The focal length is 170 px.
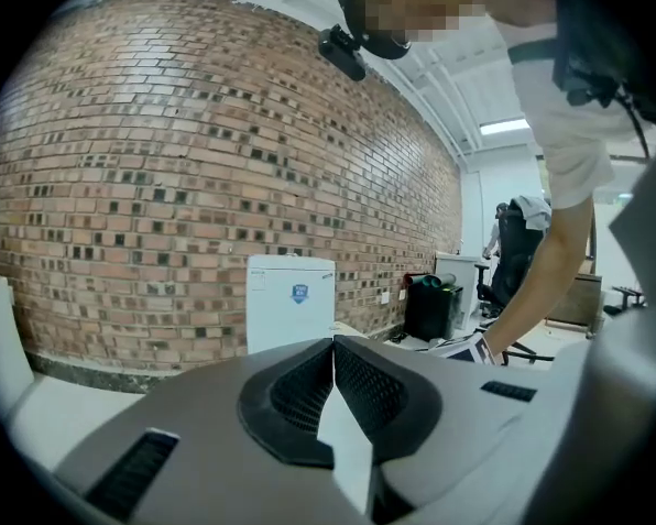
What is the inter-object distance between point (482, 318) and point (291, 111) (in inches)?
112.66

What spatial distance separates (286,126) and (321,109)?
0.289 meters

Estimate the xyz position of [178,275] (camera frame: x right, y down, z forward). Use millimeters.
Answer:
(-586, 57, 530)

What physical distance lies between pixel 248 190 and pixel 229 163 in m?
0.145

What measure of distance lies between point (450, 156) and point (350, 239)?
266.3cm

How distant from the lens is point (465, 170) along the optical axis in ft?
7.384

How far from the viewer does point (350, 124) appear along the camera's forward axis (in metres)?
0.887

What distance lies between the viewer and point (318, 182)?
0.821 m

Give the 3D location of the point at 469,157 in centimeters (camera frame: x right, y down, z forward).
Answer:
(260.3, -191.2, 215.0)

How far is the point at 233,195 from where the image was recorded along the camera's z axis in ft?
2.006

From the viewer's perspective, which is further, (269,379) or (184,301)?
(184,301)

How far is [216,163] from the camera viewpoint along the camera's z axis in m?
0.547

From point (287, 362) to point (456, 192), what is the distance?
10.520 ft

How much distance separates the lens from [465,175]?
2269 millimetres

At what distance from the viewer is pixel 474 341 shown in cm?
16.3

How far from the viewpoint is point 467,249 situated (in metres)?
2.315

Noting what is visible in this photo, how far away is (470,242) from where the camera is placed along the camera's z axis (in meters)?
2.269

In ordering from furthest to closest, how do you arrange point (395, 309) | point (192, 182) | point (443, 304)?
1. point (395, 309)
2. point (443, 304)
3. point (192, 182)

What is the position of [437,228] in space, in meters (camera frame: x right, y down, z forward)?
(1.308, -0.401, 1.741)

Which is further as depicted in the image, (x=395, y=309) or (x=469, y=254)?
(x=469, y=254)

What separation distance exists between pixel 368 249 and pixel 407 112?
160.0 centimetres

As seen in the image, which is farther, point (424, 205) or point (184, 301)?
point (424, 205)

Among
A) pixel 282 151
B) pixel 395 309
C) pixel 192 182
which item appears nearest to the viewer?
pixel 192 182
